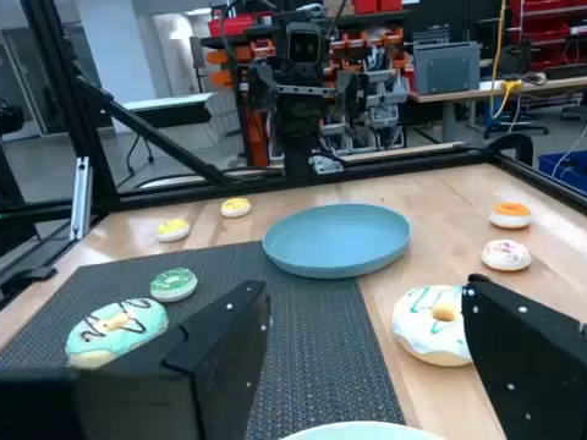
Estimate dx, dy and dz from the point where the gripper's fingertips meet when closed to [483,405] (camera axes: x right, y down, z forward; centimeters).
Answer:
(10.5, 10.3, 14.2)

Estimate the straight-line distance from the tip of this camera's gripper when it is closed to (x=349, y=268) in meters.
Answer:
0.309

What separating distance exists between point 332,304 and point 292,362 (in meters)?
0.080

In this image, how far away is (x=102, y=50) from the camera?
4284 mm

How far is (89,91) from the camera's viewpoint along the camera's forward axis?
2.262 ft

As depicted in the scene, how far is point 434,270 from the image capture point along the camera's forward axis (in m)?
0.408

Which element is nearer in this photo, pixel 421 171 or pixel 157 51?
pixel 421 171

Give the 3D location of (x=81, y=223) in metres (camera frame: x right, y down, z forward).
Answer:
(-0.339, 0.005, 0.668)

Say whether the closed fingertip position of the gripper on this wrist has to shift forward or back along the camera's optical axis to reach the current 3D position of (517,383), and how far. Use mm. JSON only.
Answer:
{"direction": "back", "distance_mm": 33}

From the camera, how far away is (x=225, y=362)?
7.1 centimetres

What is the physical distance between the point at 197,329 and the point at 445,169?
712 mm

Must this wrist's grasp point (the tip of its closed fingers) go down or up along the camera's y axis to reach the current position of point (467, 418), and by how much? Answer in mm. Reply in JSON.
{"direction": "down", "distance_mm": 108}

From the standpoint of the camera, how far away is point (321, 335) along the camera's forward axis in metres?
0.340

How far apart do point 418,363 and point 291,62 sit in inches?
16.52

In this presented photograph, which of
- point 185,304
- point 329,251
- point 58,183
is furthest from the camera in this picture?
point 58,183

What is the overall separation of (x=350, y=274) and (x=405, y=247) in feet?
0.244

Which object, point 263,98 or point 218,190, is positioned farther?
point 218,190

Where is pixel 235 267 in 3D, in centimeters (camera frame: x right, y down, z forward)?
(-6.8, 5.6, 48.0)

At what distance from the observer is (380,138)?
2505mm

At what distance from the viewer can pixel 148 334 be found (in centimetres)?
35.5

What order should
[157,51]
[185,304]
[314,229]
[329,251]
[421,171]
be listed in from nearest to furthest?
[185,304], [329,251], [314,229], [421,171], [157,51]

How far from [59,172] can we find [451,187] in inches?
148.72

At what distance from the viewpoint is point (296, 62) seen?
0.544 metres

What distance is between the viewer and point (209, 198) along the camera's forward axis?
2.434 ft

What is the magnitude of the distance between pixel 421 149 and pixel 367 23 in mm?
1811

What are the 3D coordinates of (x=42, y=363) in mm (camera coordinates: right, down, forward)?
(-222, 128, 370)
